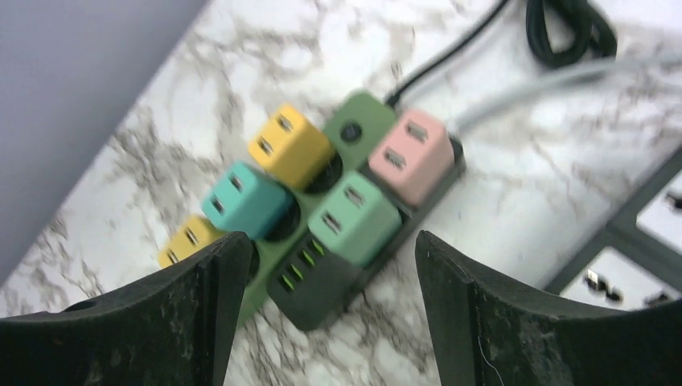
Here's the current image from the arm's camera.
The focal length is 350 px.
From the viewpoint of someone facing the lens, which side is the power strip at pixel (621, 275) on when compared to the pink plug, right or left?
Left.
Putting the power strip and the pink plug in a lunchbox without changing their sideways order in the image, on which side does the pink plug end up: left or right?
Left.
